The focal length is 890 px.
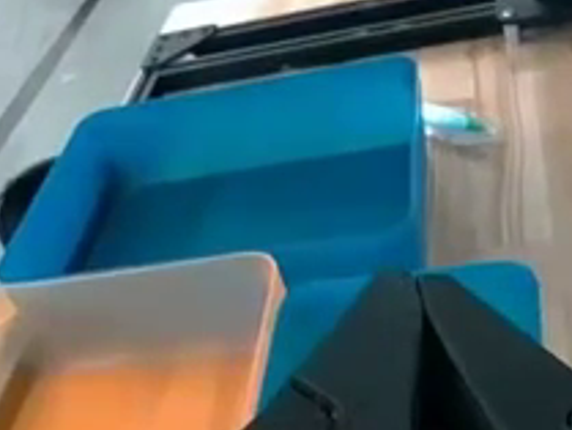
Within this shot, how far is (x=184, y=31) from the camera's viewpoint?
0.874m

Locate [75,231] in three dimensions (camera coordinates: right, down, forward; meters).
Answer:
(-0.146, 0.011, 0.629)

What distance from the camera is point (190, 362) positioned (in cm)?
52.6

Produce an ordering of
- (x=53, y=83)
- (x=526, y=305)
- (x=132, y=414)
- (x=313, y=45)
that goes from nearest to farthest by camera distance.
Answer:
(x=526, y=305), (x=132, y=414), (x=313, y=45), (x=53, y=83)

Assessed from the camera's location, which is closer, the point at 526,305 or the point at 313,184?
the point at 526,305

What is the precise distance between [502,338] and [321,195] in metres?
0.530

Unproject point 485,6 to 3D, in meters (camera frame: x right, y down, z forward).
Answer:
(0.170, -0.176, 0.735)

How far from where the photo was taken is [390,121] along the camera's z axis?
629 mm

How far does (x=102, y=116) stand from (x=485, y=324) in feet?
2.004

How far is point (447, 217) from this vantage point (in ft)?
1.832

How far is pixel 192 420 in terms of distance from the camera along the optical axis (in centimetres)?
49.1

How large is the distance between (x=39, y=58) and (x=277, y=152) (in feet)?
9.365

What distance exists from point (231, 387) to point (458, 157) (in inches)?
8.85

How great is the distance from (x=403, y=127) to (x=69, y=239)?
0.806 feet

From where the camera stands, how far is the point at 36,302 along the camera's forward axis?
0.533 meters

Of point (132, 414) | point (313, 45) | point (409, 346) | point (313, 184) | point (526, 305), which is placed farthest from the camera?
point (313, 45)

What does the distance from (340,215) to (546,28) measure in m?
0.252

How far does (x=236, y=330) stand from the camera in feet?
1.683

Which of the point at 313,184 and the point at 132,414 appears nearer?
the point at 132,414

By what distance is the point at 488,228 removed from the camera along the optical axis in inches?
21.24

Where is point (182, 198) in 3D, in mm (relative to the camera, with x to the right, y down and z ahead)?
(-76, -13, 664)

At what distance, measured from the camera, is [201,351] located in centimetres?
52.5

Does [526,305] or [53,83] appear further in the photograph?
[53,83]
